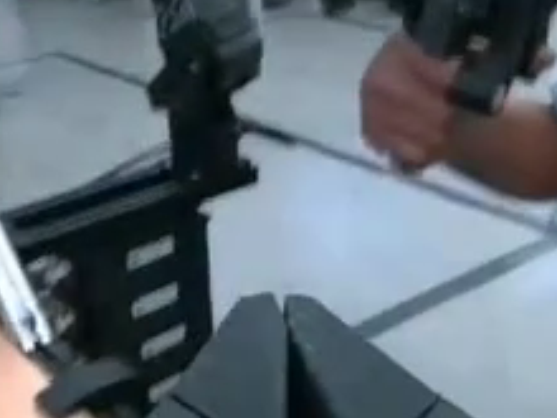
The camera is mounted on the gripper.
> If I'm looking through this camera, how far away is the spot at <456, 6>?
about 523 mm
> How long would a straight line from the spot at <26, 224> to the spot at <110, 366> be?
about 211 mm
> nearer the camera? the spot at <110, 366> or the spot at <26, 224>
the spot at <110, 366>
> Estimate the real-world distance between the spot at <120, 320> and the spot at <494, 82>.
about 350 mm
